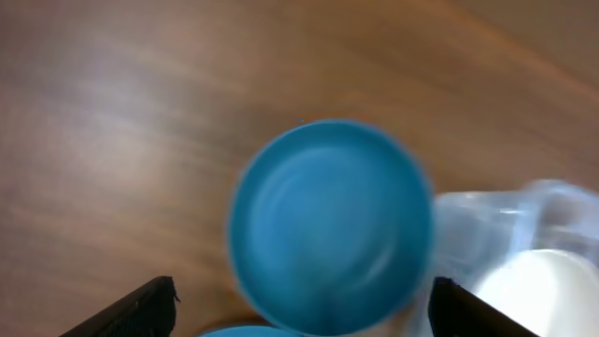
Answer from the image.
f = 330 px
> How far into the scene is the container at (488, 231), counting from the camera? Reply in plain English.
About 0.387 meters.
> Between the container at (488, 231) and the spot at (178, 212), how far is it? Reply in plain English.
Estimated: 0.351 meters.
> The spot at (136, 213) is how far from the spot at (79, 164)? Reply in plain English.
It's about 0.068 meters.
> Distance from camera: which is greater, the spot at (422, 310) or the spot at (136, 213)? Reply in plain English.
The spot at (422, 310), I'd say.
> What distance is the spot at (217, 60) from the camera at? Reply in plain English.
The camera is 0.335 meters from the spot at (217, 60).
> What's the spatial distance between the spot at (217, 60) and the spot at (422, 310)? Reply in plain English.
Best guess: 0.352 meters.
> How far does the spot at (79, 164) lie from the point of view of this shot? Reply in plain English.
The camera is 0.310 meters from the spot at (79, 164).
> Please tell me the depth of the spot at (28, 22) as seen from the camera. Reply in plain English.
0.304 meters.
